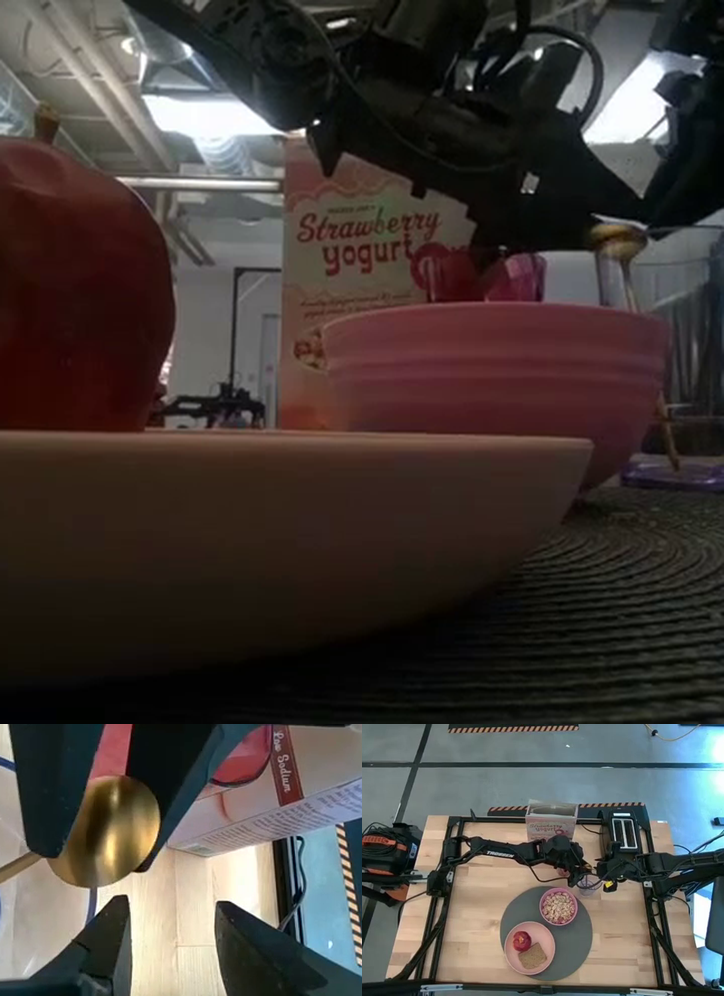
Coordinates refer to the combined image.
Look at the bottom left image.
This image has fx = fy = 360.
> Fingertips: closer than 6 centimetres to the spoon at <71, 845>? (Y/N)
Y.
